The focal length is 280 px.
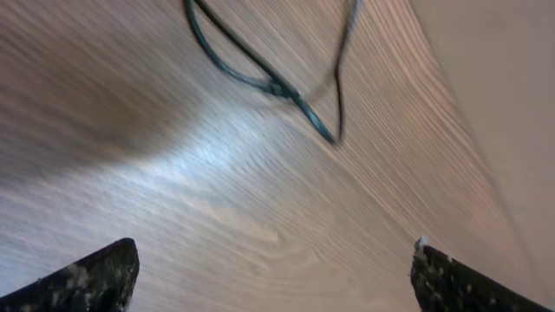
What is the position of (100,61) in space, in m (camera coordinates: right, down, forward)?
(-0.105, -0.056, 0.164)

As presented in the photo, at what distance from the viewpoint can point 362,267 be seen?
335 mm

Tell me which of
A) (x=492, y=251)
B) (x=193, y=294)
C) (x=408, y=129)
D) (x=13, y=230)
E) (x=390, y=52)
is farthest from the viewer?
(x=492, y=251)

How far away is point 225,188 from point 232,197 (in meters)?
0.010

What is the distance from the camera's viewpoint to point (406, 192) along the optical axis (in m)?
0.342

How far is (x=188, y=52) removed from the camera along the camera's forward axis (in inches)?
7.35

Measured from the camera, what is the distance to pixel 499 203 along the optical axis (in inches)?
18.93

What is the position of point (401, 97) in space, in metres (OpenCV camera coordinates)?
(0.131, -0.063, 0.299)

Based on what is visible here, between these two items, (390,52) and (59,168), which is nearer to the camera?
(59,168)

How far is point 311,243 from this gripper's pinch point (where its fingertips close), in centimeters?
19.9

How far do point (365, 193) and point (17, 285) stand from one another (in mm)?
290

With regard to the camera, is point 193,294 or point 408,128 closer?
point 193,294

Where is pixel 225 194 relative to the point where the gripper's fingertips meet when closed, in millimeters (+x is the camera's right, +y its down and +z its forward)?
(-41, -4, 129)

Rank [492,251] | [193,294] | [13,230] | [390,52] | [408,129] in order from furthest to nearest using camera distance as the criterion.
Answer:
[492,251]
[408,129]
[390,52]
[193,294]
[13,230]

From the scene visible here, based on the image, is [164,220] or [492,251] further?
[492,251]

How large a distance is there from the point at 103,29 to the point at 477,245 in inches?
23.22

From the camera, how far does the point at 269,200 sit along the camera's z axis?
246 mm

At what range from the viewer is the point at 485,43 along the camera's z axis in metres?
0.259

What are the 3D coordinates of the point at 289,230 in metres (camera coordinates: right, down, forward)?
(0.010, 0.070, 0.265)

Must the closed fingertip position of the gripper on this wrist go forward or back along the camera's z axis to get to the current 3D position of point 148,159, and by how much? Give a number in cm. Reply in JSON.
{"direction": "forward", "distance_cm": 9.5}

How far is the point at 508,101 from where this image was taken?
0.982 feet

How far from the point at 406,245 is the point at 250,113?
0.939ft

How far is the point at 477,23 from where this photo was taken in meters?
0.247

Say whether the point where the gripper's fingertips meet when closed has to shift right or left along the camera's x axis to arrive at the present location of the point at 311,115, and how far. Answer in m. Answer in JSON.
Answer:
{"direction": "right", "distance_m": 0.030}

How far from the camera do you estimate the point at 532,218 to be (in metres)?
0.487

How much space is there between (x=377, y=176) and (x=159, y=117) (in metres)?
0.229

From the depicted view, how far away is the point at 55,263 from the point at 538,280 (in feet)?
3.209
